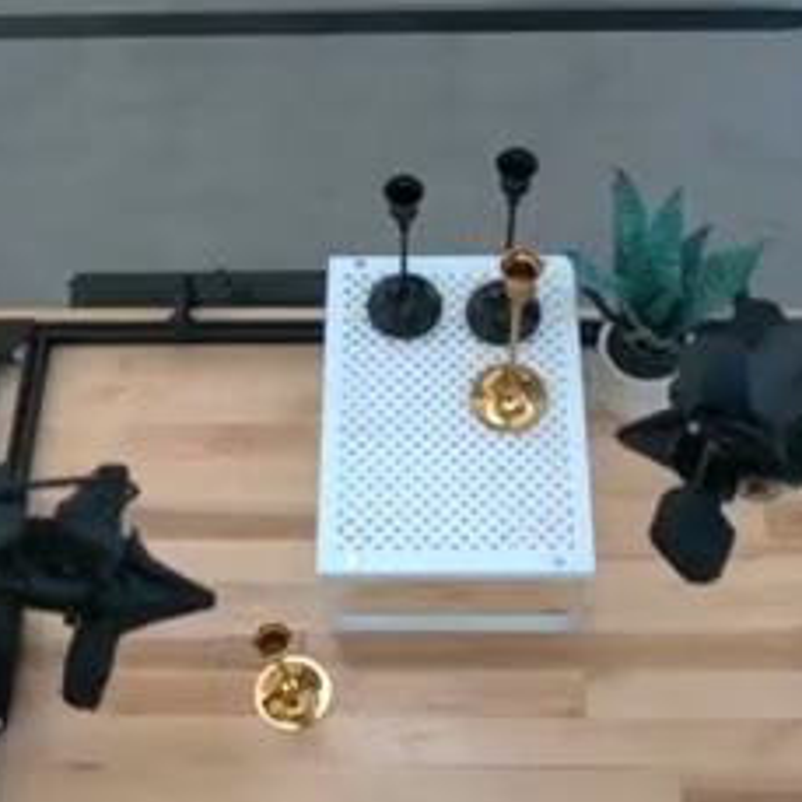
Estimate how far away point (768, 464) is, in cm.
67.2
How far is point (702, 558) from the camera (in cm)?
67.3
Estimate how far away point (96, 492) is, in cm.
81.9
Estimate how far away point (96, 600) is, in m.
0.777
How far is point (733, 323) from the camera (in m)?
0.727
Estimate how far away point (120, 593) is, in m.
0.785
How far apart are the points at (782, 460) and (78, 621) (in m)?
0.483
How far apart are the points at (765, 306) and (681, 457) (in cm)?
11.6
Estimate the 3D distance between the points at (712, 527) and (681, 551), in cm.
2.6
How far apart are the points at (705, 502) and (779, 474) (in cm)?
4.9
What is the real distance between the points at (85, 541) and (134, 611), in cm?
8.9
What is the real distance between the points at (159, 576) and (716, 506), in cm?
39.8
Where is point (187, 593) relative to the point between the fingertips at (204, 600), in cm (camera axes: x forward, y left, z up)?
-1.0, 1.1, 0.6
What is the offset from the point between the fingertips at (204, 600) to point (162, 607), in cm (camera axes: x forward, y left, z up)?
-1.5, 2.8, -0.4
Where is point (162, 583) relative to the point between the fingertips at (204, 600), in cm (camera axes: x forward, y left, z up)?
-1.1, 2.8, 1.4
